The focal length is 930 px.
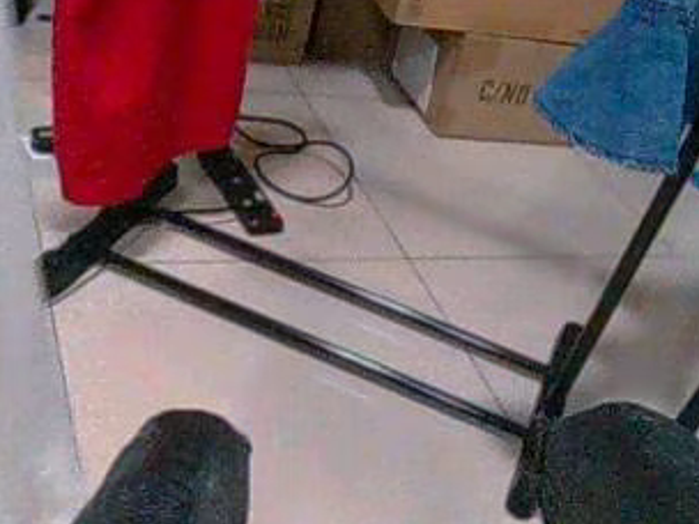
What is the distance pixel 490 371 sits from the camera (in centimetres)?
117.7

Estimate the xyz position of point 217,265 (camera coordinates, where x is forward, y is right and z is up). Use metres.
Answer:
(1.234, -0.175, -0.006)

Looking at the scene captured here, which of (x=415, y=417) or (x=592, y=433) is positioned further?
(x=415, y=417)

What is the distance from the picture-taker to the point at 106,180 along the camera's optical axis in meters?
1.125

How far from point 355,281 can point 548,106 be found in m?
0.522

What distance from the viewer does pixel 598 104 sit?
2.521ft

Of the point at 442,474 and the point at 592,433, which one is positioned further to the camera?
the point at 442,474

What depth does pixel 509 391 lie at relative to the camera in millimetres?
1153

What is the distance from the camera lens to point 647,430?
0.287ft

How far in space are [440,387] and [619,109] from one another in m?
0.475

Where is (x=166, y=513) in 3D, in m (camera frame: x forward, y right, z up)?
(0.071, -0.014, -0.020)

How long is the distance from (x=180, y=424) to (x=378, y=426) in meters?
0.990

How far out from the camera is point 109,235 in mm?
1209

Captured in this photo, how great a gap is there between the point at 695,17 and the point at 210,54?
0.551 meters

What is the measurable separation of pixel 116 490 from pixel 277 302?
1.128 metres

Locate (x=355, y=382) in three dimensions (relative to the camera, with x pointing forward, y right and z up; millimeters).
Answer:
(1113, 7, -146)

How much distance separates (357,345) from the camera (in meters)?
1.166

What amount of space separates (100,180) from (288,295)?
0.912 feet

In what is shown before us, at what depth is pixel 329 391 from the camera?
1090 mm

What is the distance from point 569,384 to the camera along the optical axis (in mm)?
1098
